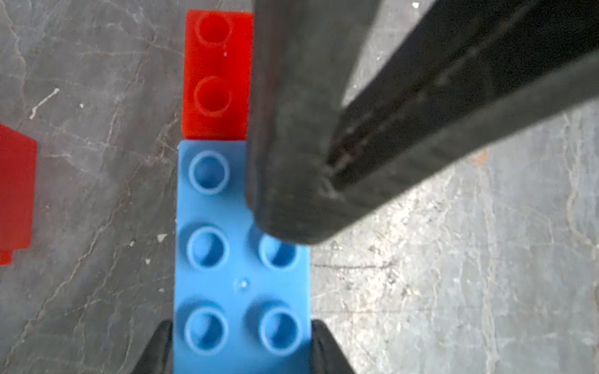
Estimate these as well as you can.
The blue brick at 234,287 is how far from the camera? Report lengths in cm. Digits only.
8.2

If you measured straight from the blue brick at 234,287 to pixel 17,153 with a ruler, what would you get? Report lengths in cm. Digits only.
9.3

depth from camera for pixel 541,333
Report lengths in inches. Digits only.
6.6

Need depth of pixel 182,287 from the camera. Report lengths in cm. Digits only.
7.9

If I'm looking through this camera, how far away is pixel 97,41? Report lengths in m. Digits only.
0.132

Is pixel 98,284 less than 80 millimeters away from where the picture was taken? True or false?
False

